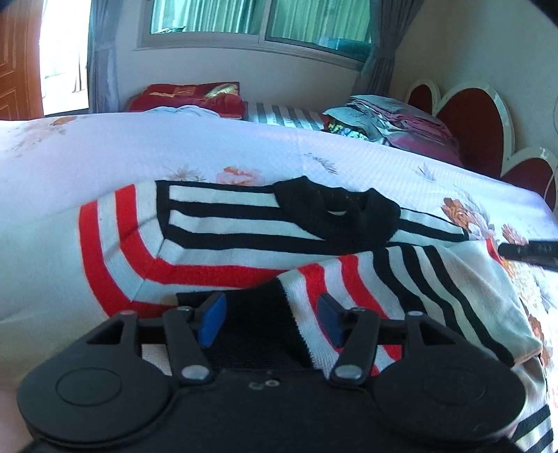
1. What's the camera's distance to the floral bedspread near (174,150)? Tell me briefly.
12.5 inches.
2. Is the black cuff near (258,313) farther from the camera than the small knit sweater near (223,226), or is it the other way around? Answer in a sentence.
It's the small knit sweater.
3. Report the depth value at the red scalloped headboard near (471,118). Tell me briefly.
Looks like 38.9 inches.
